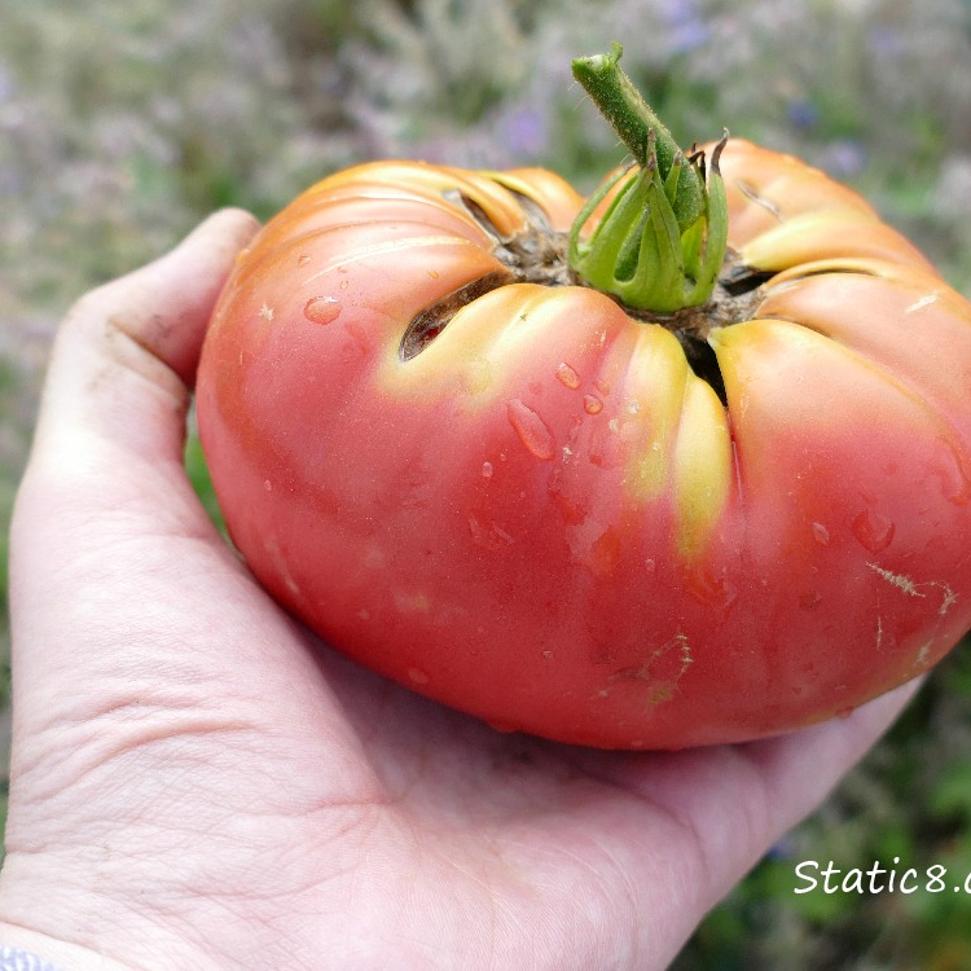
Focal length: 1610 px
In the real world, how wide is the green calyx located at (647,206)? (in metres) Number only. 0.022
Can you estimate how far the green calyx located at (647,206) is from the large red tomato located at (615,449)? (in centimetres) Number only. 3.8
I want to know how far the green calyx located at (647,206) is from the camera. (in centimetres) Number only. 23.2
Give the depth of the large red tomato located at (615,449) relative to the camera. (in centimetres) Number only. 21.8
